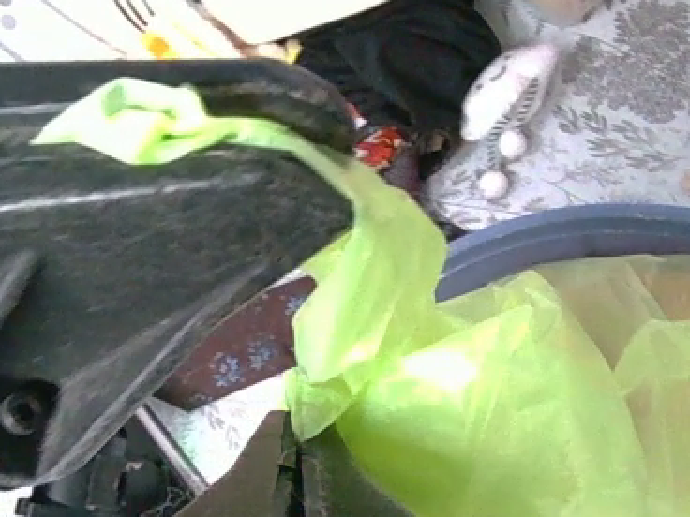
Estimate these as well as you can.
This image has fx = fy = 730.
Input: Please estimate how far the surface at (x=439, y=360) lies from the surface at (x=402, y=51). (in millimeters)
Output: 510
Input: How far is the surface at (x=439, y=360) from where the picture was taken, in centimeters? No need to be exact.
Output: 13
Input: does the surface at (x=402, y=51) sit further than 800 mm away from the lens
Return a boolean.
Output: False
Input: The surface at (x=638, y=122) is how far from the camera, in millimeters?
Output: 589
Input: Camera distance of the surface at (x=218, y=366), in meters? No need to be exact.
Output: 0.62
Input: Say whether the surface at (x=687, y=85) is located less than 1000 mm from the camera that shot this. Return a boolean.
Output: True
